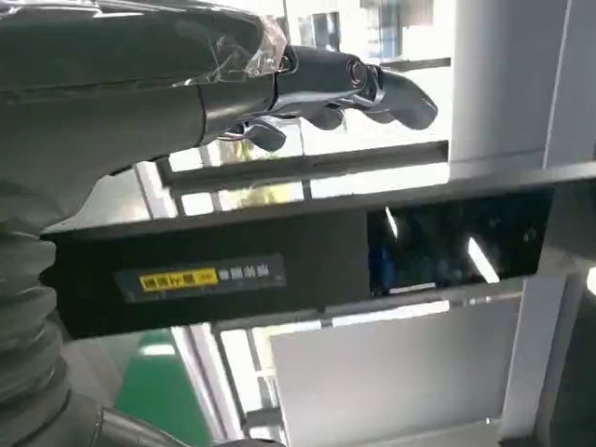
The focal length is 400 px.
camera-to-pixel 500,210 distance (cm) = 46.4
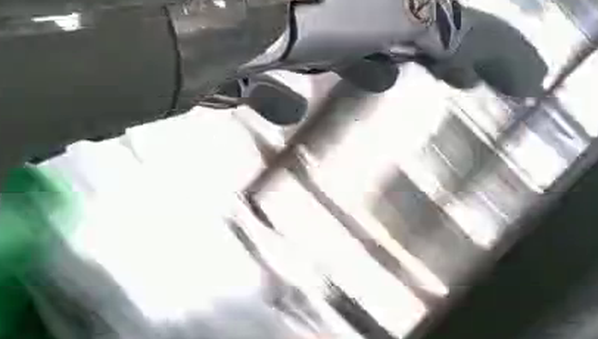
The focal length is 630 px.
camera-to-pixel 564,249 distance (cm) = 34.4
